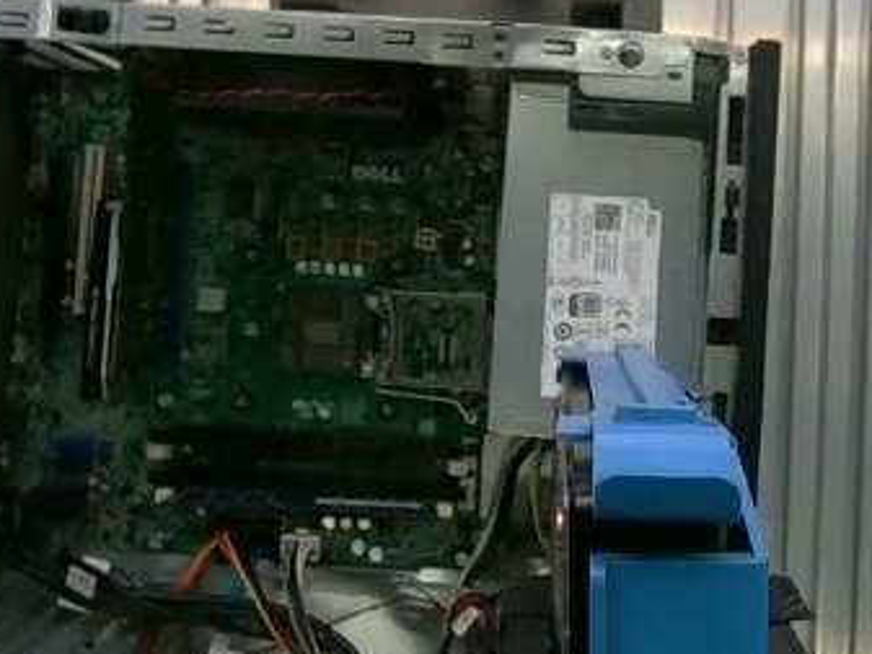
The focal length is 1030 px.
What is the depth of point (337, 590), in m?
0.52
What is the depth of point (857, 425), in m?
0.56
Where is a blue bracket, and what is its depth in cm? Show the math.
Pixel: (676, 590)
Opposite edges: (588, 575), (766, 561)
Apparent size = √((766 - 588)² + (575 - 561)²) = 179 px
Physical size ≈ 2.1 cm
Depth = focal length · physical size / apparent size = 1030 · 2.1 / 179 = 12.1 cm
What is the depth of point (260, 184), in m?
0.53
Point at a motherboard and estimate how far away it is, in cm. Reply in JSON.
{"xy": [257, 293], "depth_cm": 52.8}
